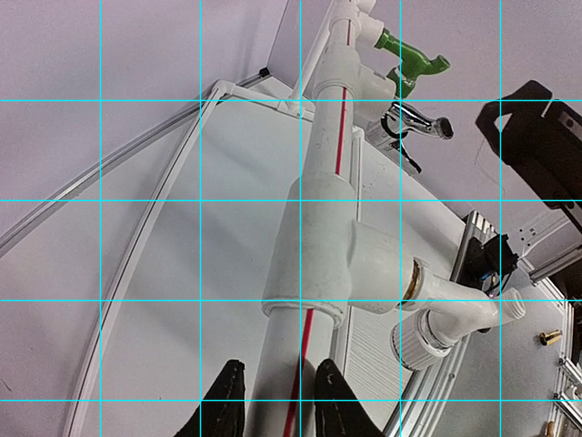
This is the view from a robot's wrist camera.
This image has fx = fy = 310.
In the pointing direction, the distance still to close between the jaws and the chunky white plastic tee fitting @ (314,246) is 40 millimeters.
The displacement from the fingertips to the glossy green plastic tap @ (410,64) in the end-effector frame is 153 millimeters to the right, 110 millimeters up and 313 millimeters forward.
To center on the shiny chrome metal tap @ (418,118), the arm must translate right.
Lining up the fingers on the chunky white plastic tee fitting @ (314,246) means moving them 12 millimeters to the right and 24 millimeters up.
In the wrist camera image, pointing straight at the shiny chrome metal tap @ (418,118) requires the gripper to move up.
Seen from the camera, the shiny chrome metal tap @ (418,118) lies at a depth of 230 millimeters.
